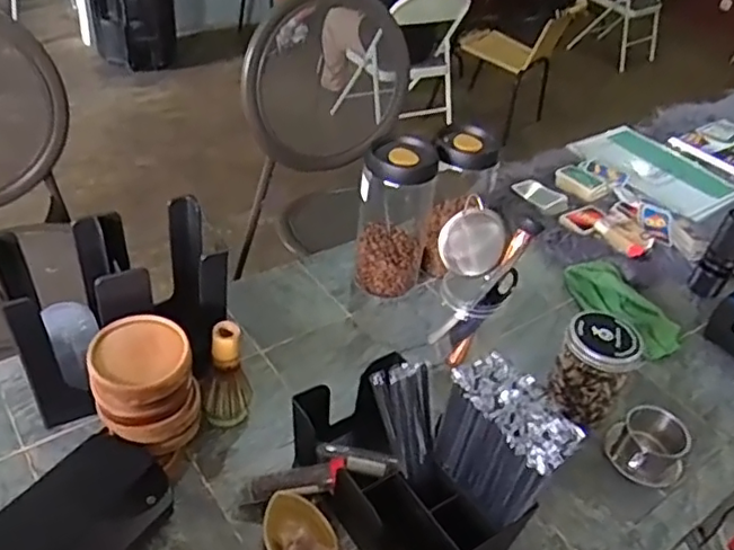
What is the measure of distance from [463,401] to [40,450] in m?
0.492

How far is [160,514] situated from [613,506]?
20.20 inches

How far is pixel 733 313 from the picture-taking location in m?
0.995

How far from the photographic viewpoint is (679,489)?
0.797m

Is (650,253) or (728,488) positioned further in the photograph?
(650,253)

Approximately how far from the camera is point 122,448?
708mm

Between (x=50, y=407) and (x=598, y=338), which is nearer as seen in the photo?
(x=50, y=407)

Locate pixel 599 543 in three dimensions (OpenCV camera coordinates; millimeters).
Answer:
(261, 303, 733)

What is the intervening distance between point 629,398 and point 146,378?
642mm

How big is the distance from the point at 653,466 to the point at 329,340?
0.449 meters

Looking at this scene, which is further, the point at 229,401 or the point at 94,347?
the point at 229,401

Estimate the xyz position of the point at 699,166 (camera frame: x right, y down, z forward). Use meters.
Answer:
(0.751, -0.246, 1.469)

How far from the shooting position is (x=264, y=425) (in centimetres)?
80.3

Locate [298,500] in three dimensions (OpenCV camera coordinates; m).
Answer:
(-0.073, 0.238, 0.686)

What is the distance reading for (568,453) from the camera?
0.550 m

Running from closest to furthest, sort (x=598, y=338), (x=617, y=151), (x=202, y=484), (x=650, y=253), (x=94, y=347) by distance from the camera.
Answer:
(x=94, y=347), (x=202, y=484), (x=598, y=338), (x=650, y=253), (x=617, y=151)

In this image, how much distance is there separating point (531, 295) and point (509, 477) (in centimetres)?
53.5

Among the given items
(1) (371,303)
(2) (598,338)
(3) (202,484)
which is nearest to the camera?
(3) (202,484)

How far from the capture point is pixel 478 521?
2.050 ft

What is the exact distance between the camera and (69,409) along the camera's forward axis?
0.730 m

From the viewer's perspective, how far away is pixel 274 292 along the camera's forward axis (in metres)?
0.986

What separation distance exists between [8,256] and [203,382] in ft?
0.846

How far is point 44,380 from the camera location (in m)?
0.707
